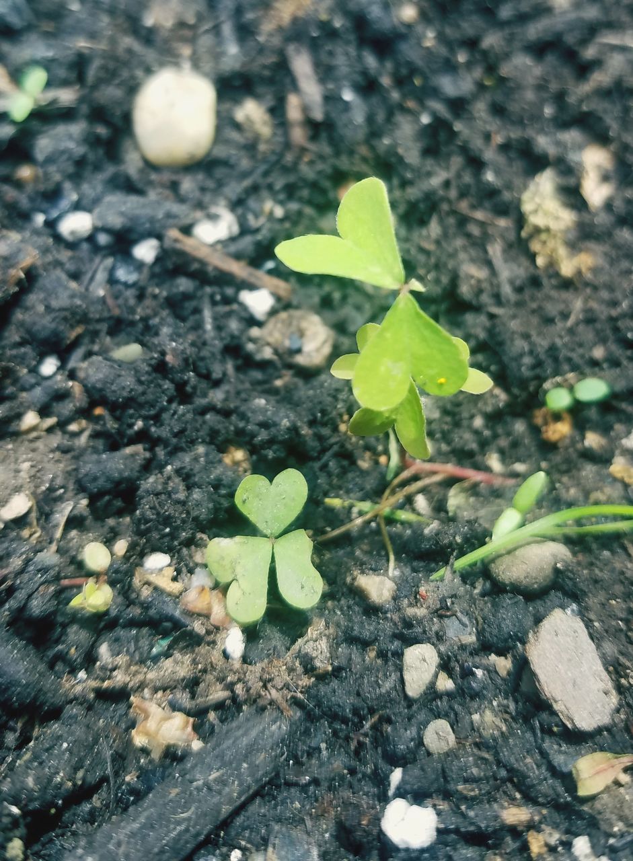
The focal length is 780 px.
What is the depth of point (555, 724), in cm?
6.3
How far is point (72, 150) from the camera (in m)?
0.087
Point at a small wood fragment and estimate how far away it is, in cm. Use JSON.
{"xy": [227, 264], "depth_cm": 8.8}
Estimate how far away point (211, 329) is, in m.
0.084
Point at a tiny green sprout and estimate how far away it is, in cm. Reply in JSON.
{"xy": [399, 331], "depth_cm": 6.4}
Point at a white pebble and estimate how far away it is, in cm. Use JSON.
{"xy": [175, 117], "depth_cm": 8.8}
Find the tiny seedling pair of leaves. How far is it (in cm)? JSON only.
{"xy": [260, 550], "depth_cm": 7.2}
